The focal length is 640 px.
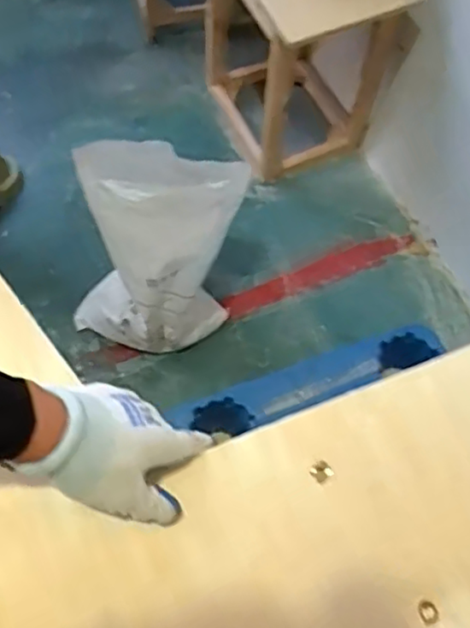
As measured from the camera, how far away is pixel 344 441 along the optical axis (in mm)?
539

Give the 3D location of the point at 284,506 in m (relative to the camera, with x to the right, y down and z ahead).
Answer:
(0.040, 0.155, 0.523)

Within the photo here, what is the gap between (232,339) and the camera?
1.478m

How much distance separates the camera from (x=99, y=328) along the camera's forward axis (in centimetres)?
138.4

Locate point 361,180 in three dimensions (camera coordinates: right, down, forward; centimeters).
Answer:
(32.5, -34.6, 165.2)

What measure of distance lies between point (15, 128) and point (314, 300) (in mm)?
988

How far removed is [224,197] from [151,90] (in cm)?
77.4

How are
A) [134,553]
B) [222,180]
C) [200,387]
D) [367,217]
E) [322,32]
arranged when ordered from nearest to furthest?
1. [134,553]
2. [222,180]
3. [322,32]
4. [200,387]
5. [367,217]

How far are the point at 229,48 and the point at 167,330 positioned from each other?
89.1cm

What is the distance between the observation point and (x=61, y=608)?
1.572ft

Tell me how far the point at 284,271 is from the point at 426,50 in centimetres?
58.5

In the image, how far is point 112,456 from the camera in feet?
1.418

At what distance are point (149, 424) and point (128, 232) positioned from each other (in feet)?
2.358

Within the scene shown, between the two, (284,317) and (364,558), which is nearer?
(364,558)

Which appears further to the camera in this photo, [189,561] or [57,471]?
[189,561]

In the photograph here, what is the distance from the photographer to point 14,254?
1.520 metres

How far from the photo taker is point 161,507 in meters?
0.486

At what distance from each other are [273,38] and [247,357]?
26.68 inches

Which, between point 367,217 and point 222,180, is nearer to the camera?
point 222,180

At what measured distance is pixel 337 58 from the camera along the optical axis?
1.706 metres

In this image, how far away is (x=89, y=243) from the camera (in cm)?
154.2

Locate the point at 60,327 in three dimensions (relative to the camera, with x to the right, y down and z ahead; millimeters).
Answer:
(-406, 31, 1467)

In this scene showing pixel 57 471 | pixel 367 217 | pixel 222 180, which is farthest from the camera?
pixel 367 217
